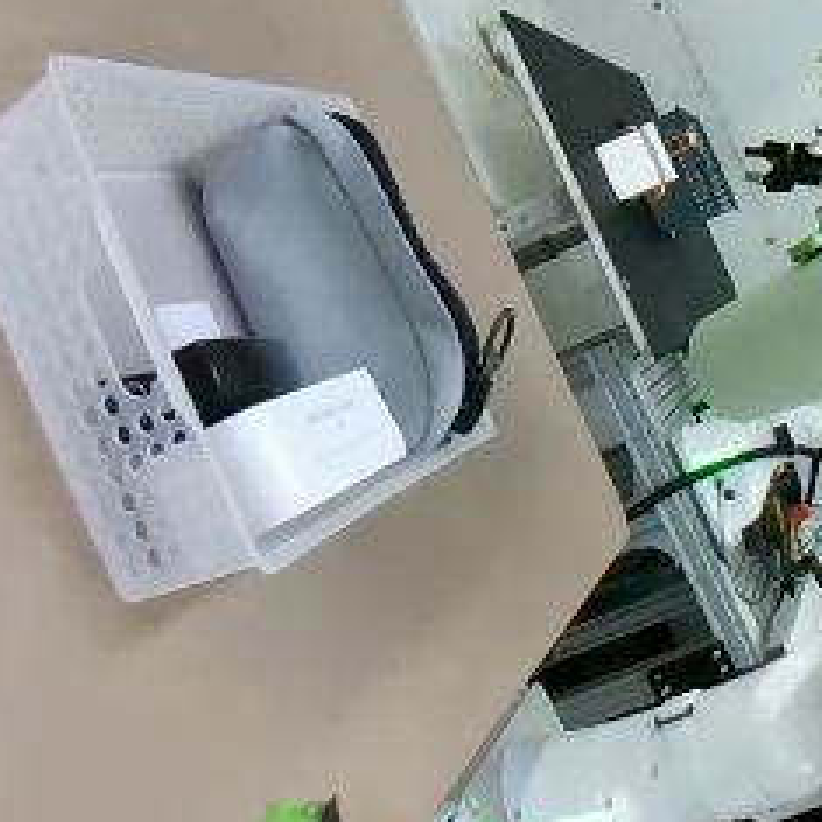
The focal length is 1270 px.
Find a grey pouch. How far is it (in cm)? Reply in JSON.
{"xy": [334, 274], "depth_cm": 64.0}
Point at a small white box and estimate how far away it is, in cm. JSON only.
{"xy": [309, 442], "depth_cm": 52.1}
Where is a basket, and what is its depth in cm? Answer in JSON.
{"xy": [78, 197], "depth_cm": 44.0}
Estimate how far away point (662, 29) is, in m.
3.394
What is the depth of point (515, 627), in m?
0.834
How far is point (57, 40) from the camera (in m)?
0.575
